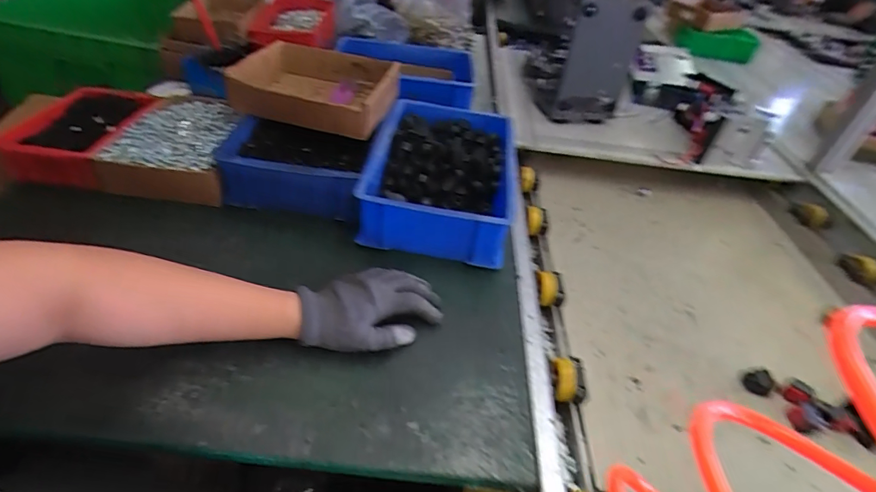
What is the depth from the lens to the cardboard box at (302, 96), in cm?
68.3
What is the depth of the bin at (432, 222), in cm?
65.5
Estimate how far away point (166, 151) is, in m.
0.618
